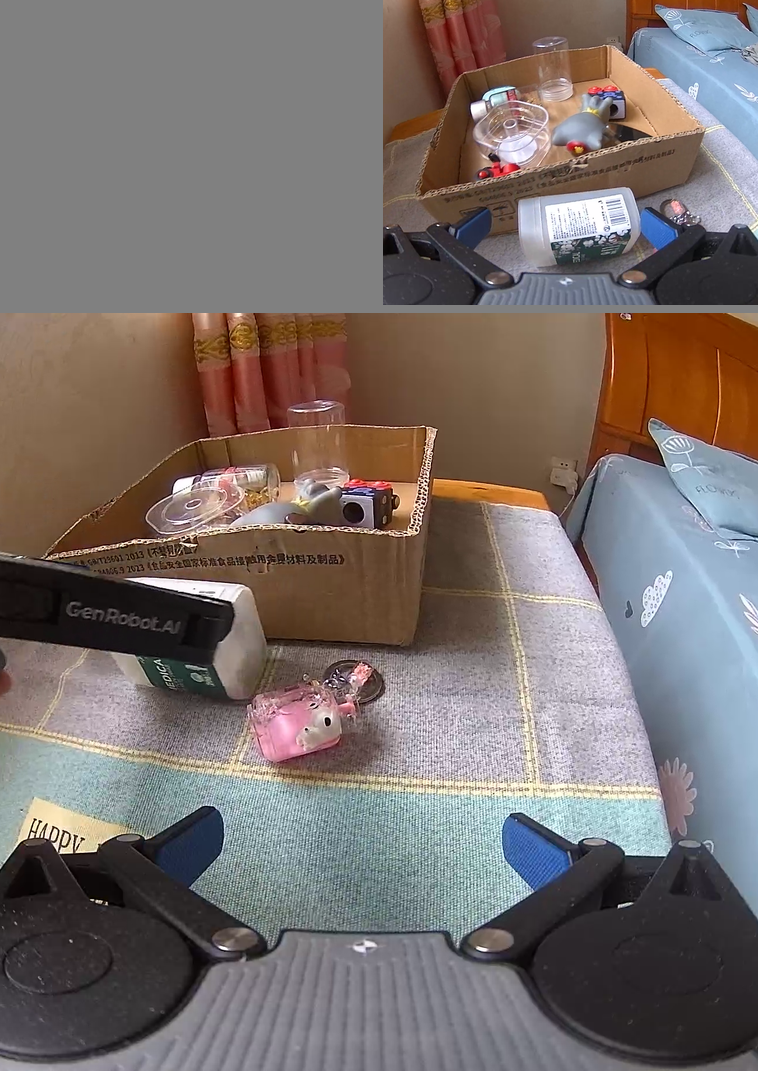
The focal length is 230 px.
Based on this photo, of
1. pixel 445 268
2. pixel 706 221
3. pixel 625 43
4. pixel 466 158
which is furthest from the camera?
pixel 625 43

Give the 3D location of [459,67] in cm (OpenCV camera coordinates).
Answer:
(-32.0, -24.4, 58.4)

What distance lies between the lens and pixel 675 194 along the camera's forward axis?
228mm

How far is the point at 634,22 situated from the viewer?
1082mm

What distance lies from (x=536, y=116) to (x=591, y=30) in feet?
3.986

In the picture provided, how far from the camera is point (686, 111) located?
203mm

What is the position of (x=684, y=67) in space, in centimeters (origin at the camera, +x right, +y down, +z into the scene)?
(44.8, -33.2, 78.7)

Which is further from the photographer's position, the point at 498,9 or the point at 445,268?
the point at 498,9

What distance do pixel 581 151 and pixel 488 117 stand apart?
0.361ft

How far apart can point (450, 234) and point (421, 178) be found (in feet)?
0.356

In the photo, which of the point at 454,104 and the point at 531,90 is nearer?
the point at 454,104

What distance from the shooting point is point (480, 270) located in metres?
0.061

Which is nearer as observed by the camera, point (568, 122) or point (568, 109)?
point (568, 122)

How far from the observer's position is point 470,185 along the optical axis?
0.154 metres

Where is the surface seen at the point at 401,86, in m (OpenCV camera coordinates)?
(-0.387, -0.153, 0.412)

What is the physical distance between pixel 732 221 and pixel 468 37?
2.297 ft

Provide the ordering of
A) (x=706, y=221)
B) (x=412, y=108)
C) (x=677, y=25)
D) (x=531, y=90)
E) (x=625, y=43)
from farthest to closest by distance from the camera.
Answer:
(x=625, y=43) > (x=677, y=25) > (x=412, y=108) > (x=531, y=90) > (x=706, y=221)

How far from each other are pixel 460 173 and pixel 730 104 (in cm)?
74.7

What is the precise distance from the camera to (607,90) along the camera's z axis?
296 mm

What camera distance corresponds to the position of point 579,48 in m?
1.302

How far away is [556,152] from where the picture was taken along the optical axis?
0.260m

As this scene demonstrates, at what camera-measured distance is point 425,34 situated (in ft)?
1.762

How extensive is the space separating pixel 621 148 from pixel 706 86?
724 mm
